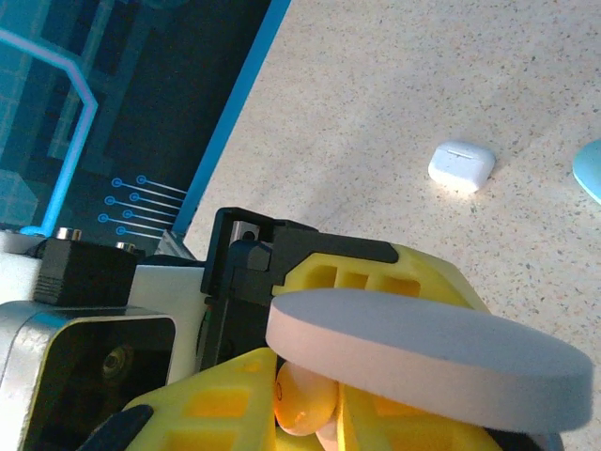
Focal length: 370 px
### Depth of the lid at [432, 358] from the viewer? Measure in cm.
around 5.2 centimetres

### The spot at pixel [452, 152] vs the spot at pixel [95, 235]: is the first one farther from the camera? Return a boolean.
false

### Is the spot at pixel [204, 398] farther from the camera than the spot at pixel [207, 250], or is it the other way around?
the spot at pixel [207, 250]

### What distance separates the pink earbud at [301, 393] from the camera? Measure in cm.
around 8.2 centimetres

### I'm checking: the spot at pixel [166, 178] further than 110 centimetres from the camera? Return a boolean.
false

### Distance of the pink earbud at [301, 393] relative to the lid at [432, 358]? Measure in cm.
around 4.0 centimetres

